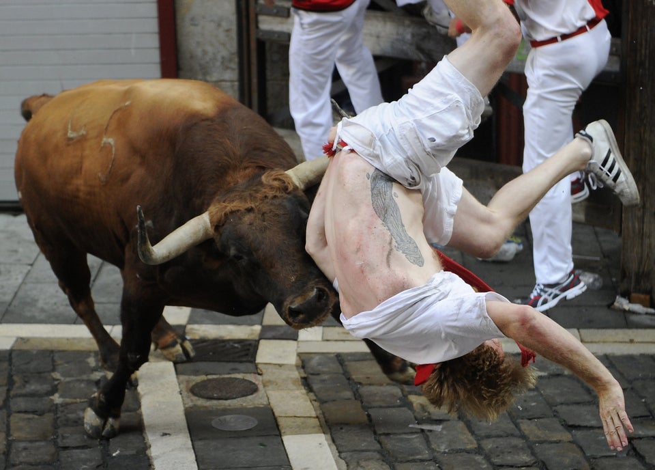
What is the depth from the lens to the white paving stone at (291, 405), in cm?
1008.6
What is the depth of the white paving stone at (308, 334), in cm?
1175.1
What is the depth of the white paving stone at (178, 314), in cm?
1241.0
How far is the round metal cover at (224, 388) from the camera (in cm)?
1045.1
